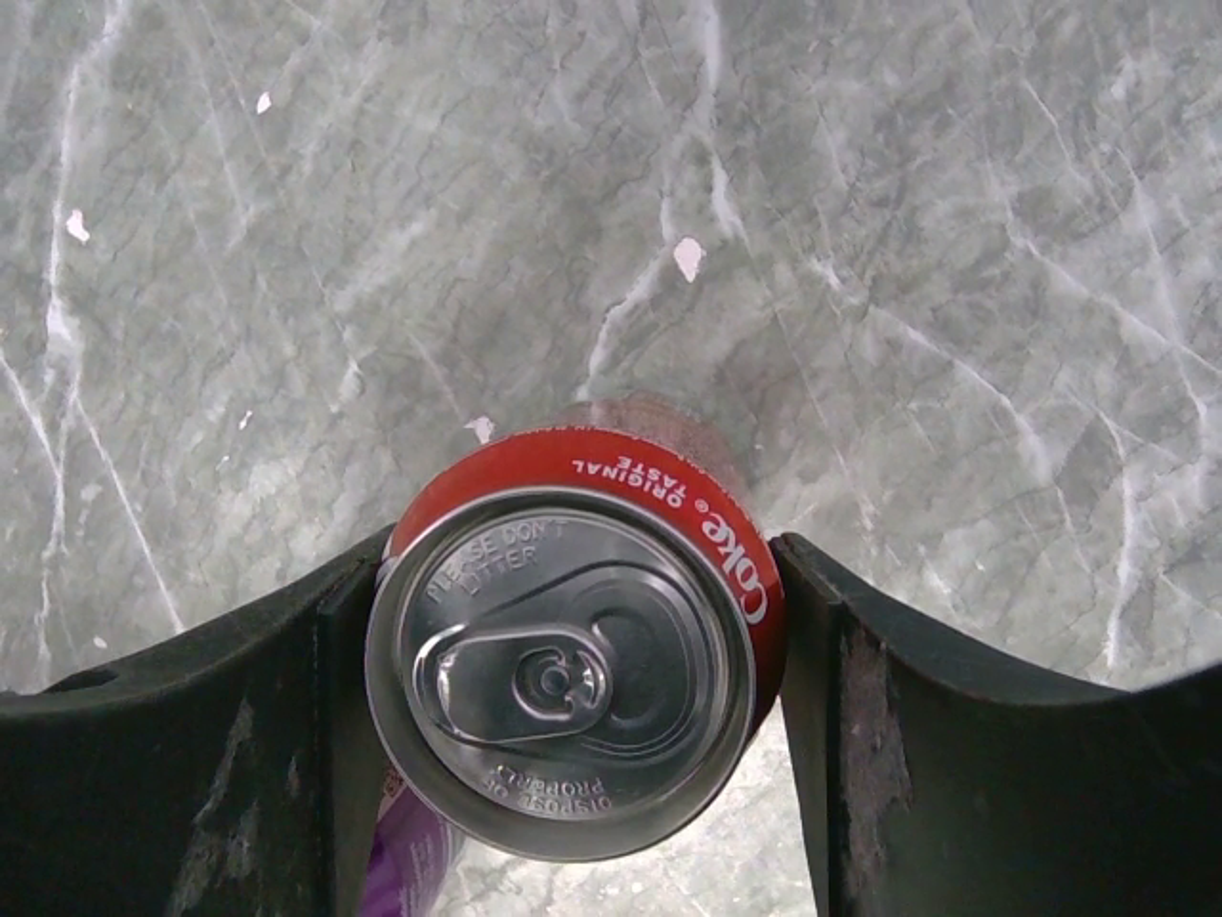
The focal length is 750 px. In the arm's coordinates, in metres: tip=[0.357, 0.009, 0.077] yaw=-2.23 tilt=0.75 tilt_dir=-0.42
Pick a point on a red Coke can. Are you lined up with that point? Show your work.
Red Coke can: at (564, 669)
Spot straight below the gripper: (609, 537)
Error right in the picture ≈ 0.004 m
Error up in the picture ≈ -0.008 m
Picture right, in the arm's axes = (cos(yaw), sin(yaw)) = (cos(-2.23), sin(-2.23)) = (-0.612, -0.790)
Picture up, in the arm's axes = (-sin(yaw), cos(yaw)) = (0.790, -0.612)
Move = error right · picture right + error up · picture up = 0.004 · (-0.612, -0.790) + (-0.008) · (0.790, -0.612) = (-0.009, 0.002) m
Target = tip + move = (0.357, 0.009) + (-0.009, 0.002) = (0.348, 0.011) m
Distance to move = √((-0.009)² + 0.002²) = 0.009 m
Lined up (within 0.02 m)? 0.009 < 0.02, so yes
